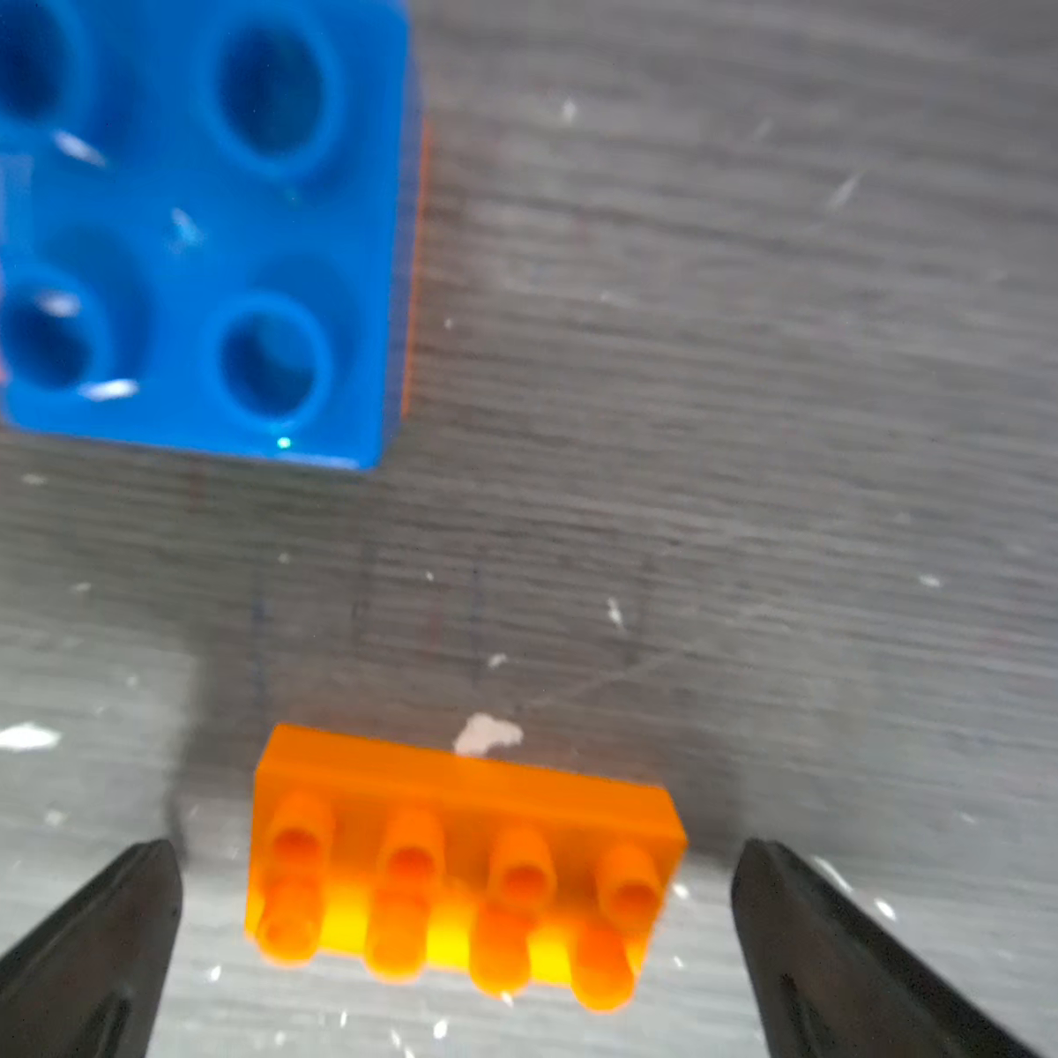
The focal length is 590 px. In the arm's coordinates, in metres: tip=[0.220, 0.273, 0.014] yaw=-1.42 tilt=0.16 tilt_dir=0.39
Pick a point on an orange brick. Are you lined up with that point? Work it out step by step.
Orange brick: pixel (465, 881)
Going straight down, the gripper lands at: (483, 869)
Offset right in the image ≈ -0.003 m
Offset up in the image ≈ 0.007 m (measured in the arm's xy plane; from this camera angle, the point appears below the landing spot)
Image right, in the arm's axes = (cos(yaw), sin(yaw)) = (cos(-1.42), sin(-1.42)) = (0.150, -0.989)
Image up, in the arm's axes = (-sin(yaw), cos(yaw)) = (0.989, 0.150)
Move = offset right * image right + offset up * image up = -0.003 * (0.150, -0.989) + 0.007 * (0.989, 0.150) = (0.006, 0.004) m
Goal = tip + move = (0.220, 0.273) + (0.006, 0.004) = (0.226, 0.277) m
Length of the move = sqrt(0.006^2 + 0.004^2) = 0.007 m
Lined up (within 0.02 m)? 0.007 < 0.02, so yes
